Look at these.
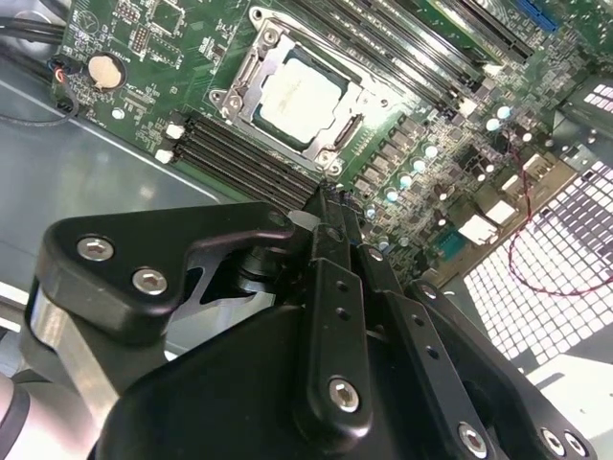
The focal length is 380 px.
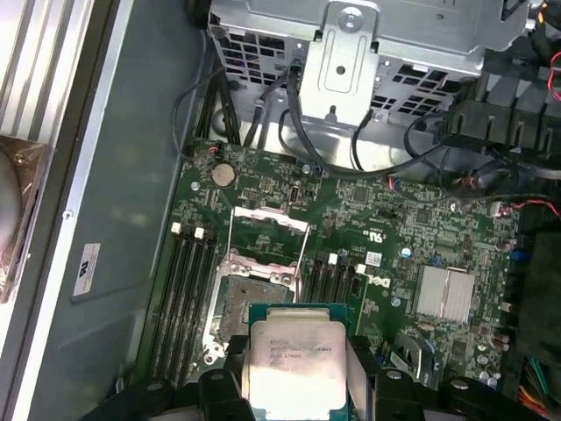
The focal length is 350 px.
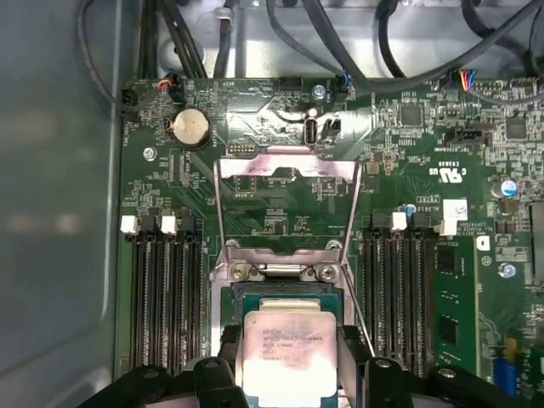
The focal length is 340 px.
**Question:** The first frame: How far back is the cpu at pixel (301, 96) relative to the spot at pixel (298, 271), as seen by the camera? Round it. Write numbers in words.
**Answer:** five inches

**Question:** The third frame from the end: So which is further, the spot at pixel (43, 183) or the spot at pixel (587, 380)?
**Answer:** the spot at pixel (43, 183)

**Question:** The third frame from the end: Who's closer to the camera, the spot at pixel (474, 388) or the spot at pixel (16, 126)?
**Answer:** the spot at pixel (474, 388)

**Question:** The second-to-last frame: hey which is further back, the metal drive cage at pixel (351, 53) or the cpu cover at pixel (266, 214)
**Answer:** the cpu cover

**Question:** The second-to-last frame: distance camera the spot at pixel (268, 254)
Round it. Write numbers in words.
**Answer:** twelve inches

